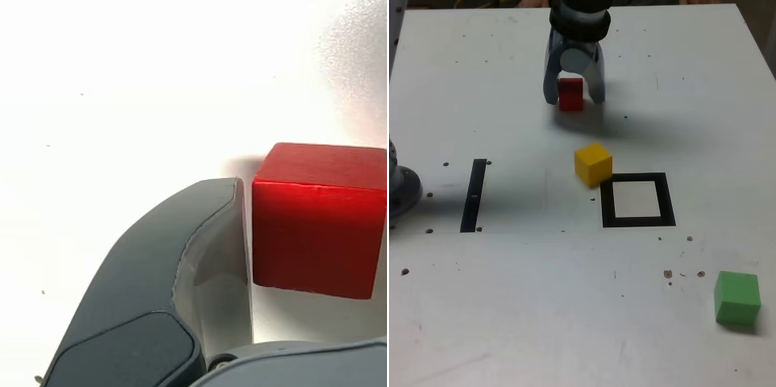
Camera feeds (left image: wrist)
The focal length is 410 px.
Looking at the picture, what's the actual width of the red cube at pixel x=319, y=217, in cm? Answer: 4 centimeters
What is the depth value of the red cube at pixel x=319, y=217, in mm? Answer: 121 millimeters
